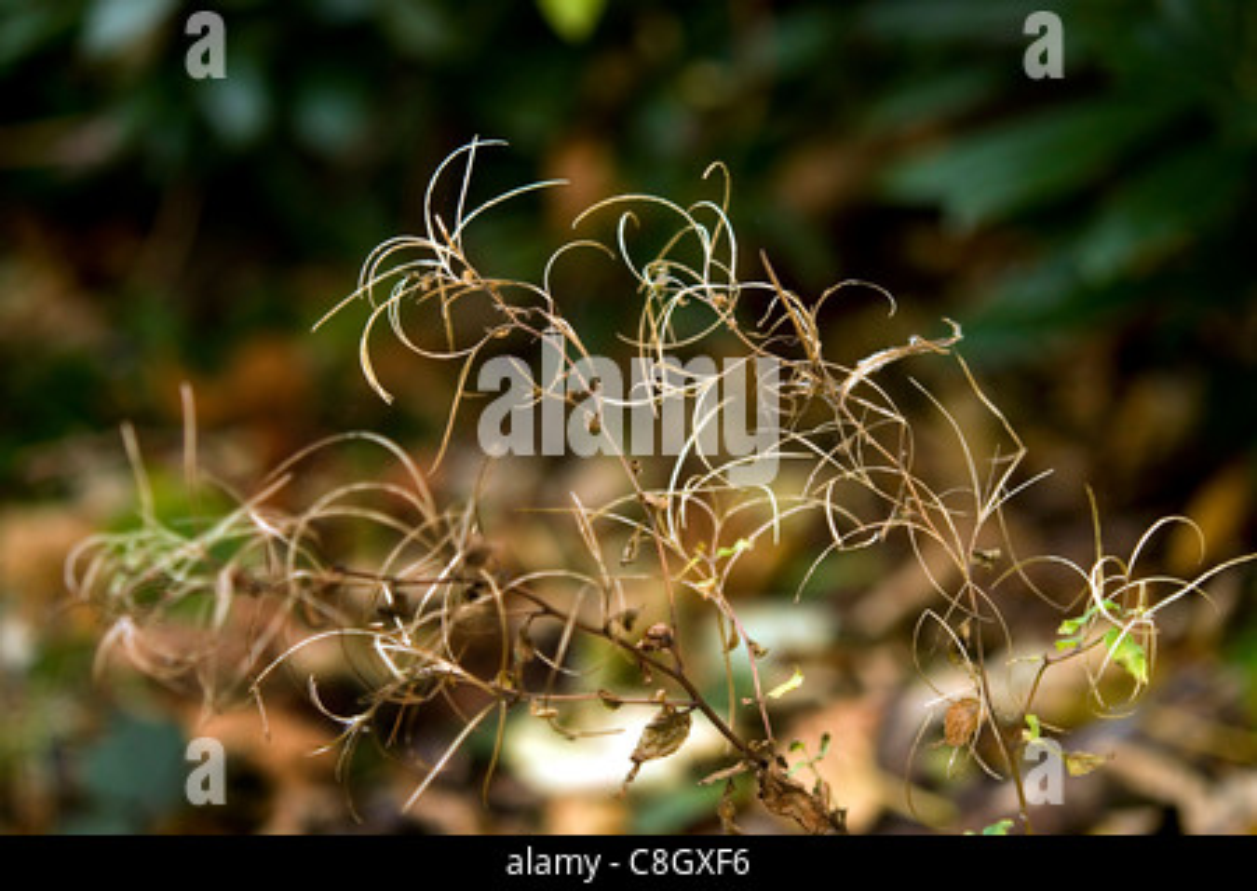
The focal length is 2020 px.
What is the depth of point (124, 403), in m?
1.03
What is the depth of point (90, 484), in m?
0.96
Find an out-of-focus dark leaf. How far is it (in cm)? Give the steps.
Location: (1029, 160)
Edges: (889, 196), (1180, 110)
Size in pixels = √((1180 − 889)² + (196 − 110)²) = 303 px
Actual size ≈ 12.2 cm
Depth = focal length × actual size ÷ size in pixels = 2020 × 12.2 ÷ 303 = 81.3 cm
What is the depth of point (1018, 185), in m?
0.80
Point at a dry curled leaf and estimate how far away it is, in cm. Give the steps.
Location: (800, 803)
Edges: (761, 775), (844, 830)
Size in pixels = √((844 − 761)² + (830 − 775)²) = 100 px
Actual size ≈ 2.3 cm
Depth = focal length × actual size ÷ size in pixels = 2020 × 2.3 ÷ 100 = 46.5 cm
